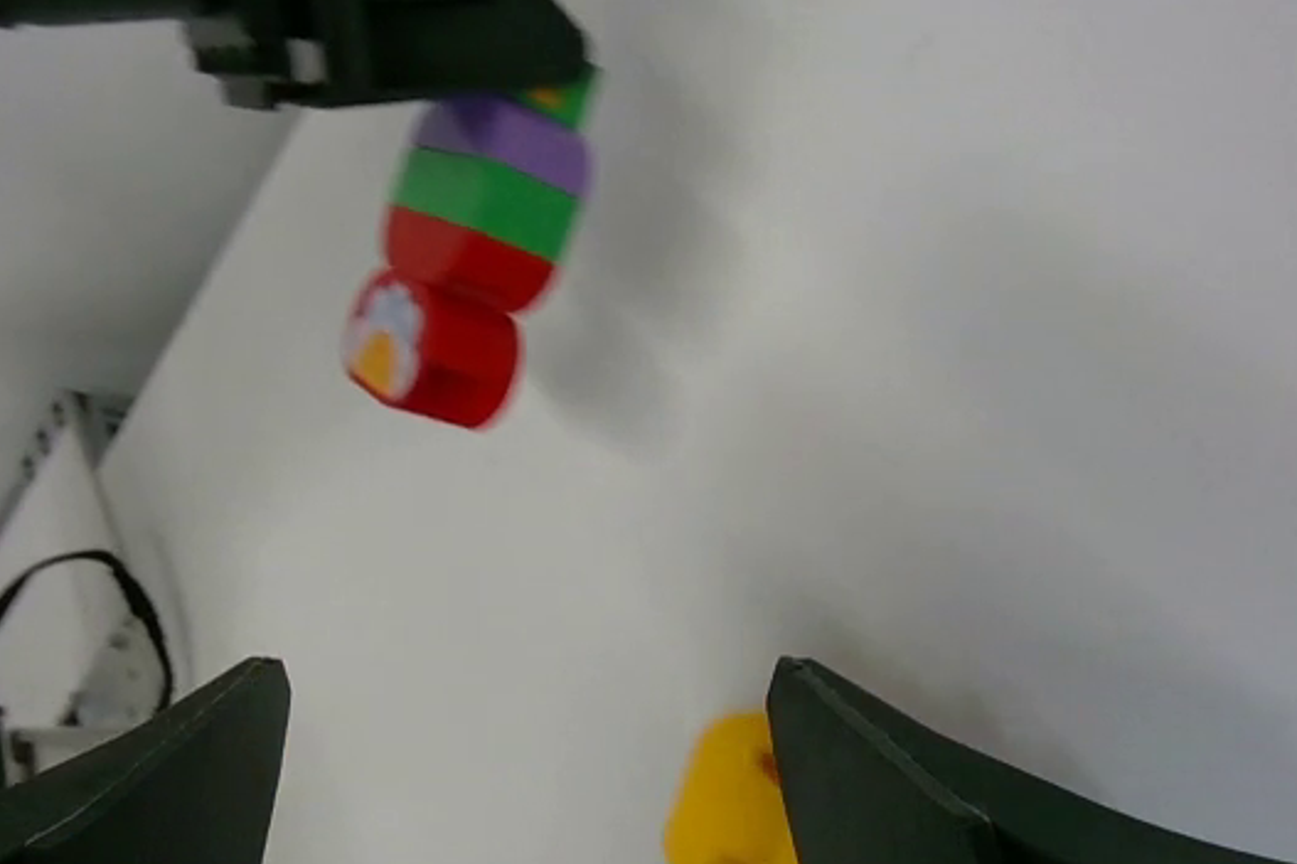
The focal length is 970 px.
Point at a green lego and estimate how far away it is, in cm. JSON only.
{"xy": [486, 195], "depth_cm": 27.2}
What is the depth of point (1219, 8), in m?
0.286
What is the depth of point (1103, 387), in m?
0.291
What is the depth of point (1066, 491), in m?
0.294
